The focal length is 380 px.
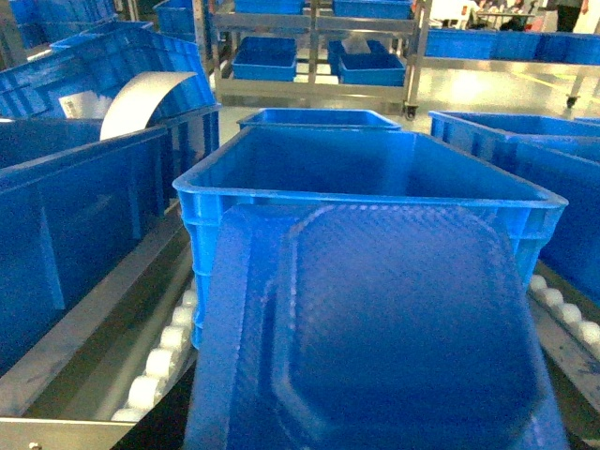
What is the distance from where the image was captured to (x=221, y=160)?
0.419 meters

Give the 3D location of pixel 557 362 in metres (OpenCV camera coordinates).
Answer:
(0.225, 0.118, 0.341)

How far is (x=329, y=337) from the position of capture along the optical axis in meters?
0.067

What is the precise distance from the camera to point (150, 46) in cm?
69.4

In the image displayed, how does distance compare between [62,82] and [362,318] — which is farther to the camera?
[62,82]

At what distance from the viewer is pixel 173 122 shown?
2.295 ft

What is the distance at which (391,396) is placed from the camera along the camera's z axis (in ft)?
0.208

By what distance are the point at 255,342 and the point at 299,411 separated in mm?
15

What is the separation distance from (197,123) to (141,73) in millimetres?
237

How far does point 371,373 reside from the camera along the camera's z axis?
0.065m

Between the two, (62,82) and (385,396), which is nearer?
(385,396)

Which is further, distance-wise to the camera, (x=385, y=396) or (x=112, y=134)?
(x=112, y=134)

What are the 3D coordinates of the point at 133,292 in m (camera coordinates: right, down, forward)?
(-0.204, 0.068, 0.435)

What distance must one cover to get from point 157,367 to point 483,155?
705mm

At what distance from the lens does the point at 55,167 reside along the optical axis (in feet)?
1.183

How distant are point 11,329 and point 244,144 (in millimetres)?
357

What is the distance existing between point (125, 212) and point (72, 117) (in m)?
0.302

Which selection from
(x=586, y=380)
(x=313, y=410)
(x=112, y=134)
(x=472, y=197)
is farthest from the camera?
(x=112, y=134)

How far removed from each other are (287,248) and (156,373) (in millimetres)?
332

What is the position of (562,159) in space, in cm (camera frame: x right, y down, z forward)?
(35.7, -10.4, 52.8)

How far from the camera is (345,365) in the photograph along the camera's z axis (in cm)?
6.5

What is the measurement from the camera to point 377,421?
61 mm

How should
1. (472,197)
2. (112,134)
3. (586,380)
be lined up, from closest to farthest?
(586,380), (472,197), (112,134)
